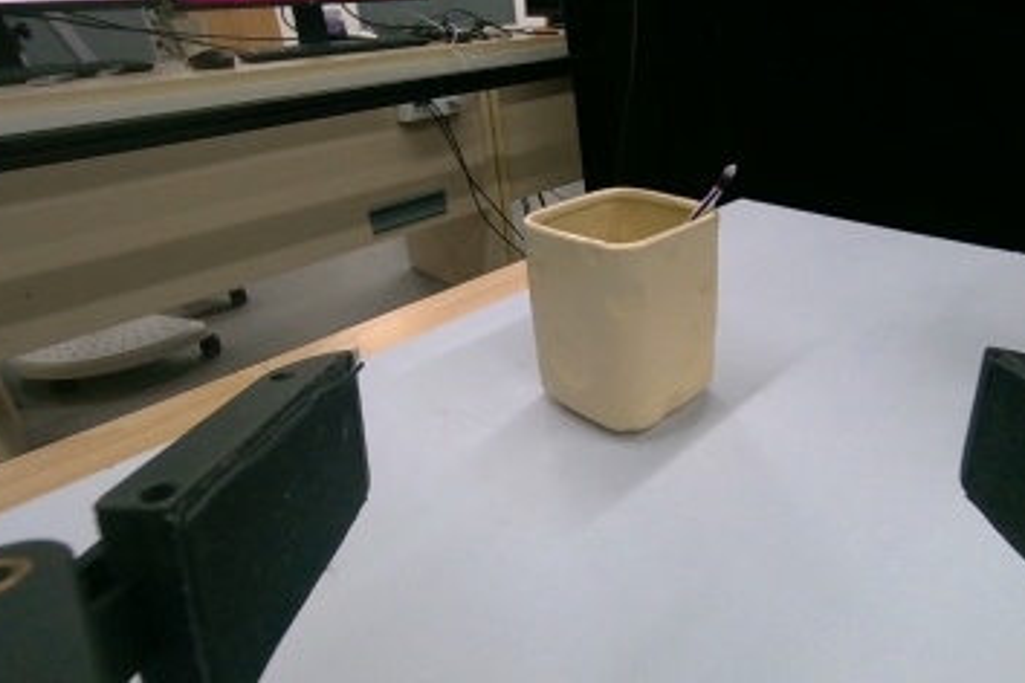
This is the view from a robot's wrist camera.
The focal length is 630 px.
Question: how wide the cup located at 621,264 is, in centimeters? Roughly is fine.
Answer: around 10 cm

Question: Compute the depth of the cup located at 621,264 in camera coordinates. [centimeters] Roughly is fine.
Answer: around 28 cm

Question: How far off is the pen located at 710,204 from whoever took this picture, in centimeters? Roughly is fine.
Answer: around 32 cm

